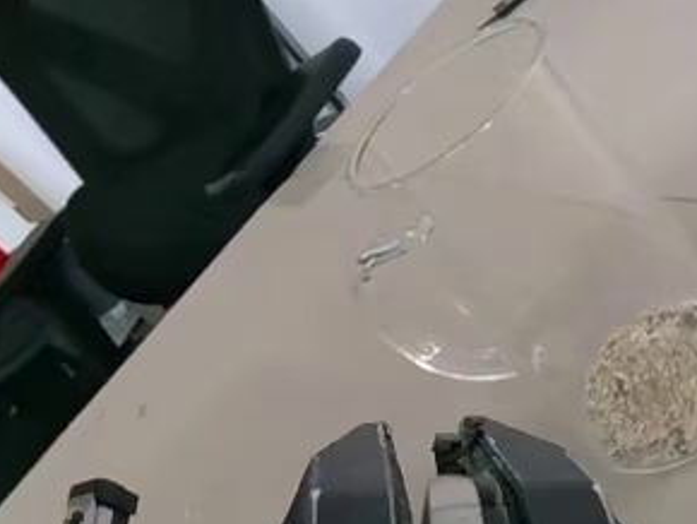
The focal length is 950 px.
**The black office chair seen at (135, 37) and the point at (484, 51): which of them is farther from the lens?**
black office chair seen at (135, 37)

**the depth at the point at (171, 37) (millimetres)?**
1071

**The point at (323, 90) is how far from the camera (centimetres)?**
97.2

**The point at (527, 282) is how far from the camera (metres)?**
0.243

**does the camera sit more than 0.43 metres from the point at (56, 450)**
yes

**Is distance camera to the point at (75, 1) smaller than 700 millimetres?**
no

